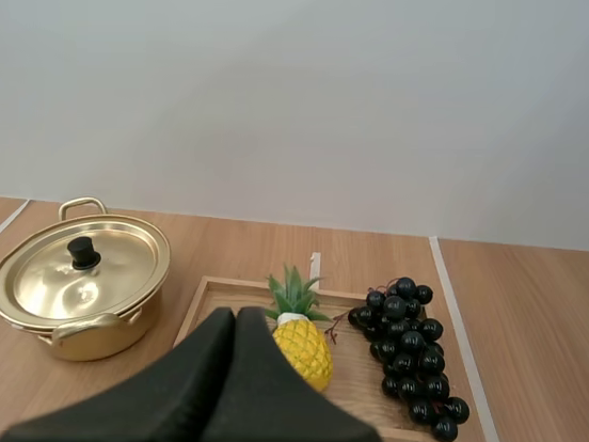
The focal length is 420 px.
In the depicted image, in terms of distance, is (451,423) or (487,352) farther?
(487,352)

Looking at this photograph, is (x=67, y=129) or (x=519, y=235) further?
(x=519, y=235)

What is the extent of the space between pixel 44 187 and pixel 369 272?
49.9 cm

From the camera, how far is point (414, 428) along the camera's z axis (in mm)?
362

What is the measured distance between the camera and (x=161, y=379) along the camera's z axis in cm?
7.0

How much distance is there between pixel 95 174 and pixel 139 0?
0.851 feet

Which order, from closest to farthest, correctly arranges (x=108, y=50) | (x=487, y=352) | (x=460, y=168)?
(x=487, y=352), (x=108, y=50), (x=460, y=168)

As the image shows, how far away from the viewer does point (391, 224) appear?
59.7cm

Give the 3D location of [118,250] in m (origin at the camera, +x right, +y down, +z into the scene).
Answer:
(-0.187, 0.031, 0.435)

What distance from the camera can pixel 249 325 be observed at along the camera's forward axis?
0.105 metres

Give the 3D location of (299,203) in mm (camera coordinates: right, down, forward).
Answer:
(6, -25, 589)

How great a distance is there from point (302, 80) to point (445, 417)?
37.3cm

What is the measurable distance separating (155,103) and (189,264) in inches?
8.29

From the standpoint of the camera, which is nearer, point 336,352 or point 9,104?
point 336,352

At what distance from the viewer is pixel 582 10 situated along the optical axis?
1.362ft

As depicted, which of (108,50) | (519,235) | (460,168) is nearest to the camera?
(108,50)

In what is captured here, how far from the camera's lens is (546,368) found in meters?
0.429

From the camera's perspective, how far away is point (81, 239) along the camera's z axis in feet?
1.322

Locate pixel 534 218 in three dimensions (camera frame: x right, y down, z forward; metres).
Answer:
(0.326, -0.004, 0.568)

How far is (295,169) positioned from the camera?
1.826 ft

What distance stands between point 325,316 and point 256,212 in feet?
0.770

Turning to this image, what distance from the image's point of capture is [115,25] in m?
0.462

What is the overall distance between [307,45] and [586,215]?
0.433 meters
